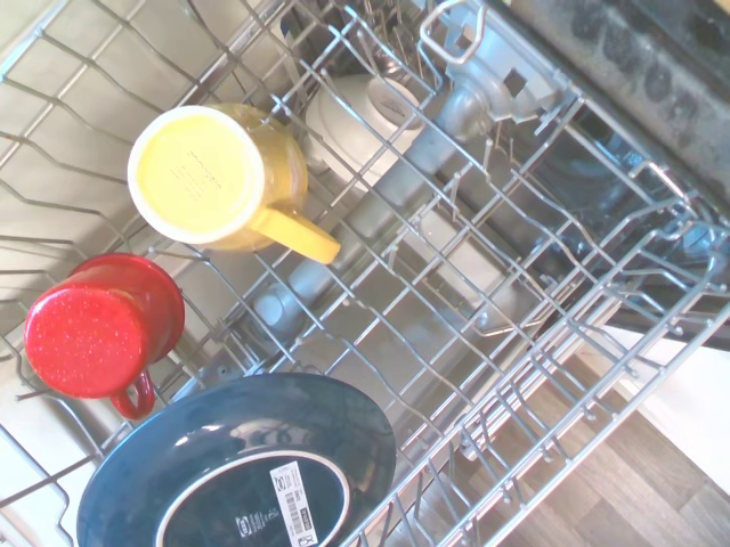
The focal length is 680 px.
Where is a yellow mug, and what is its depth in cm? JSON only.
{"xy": [217, 178], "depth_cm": 40.7}
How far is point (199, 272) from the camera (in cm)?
55.3
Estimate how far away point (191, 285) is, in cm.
55.3
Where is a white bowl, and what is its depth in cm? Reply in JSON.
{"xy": [365, 113], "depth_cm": 52.2}
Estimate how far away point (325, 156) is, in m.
0.54
